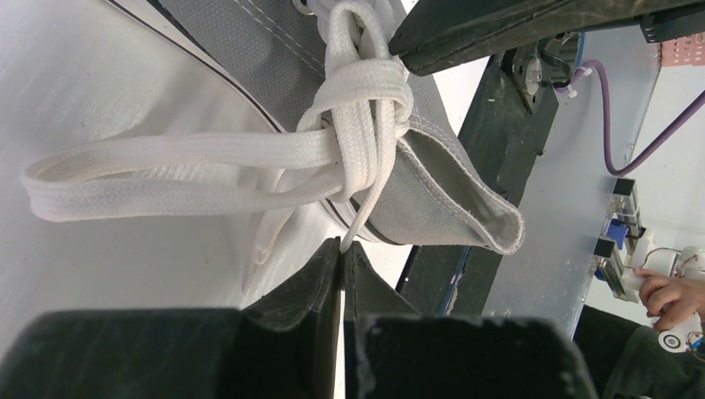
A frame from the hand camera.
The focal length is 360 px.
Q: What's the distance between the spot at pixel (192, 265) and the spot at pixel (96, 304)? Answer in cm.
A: 3.2 cm.
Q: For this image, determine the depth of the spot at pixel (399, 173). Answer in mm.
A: 136 mm.
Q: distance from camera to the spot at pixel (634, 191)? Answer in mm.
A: 640 mm.
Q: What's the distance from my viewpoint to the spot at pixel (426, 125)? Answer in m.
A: 0.133 m.
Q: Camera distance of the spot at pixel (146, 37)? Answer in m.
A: 0.112 m.
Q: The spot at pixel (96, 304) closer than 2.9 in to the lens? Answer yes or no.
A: No.
